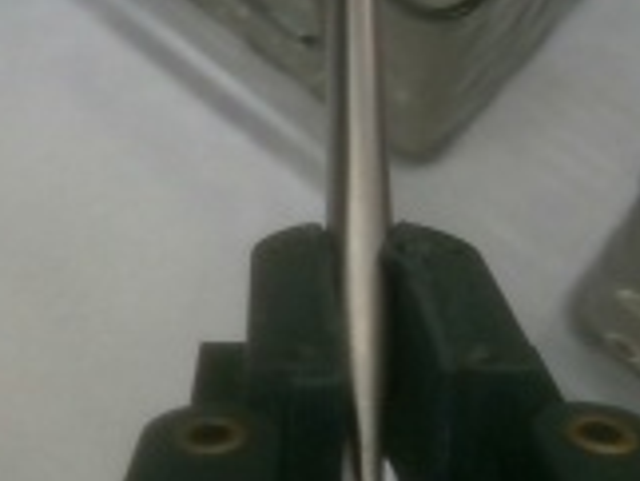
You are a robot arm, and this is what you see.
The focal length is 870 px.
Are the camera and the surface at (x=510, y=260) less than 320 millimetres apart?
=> Yes.
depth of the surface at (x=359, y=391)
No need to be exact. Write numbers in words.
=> Eighty-five millimetres.
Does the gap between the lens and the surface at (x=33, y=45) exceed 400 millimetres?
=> No.
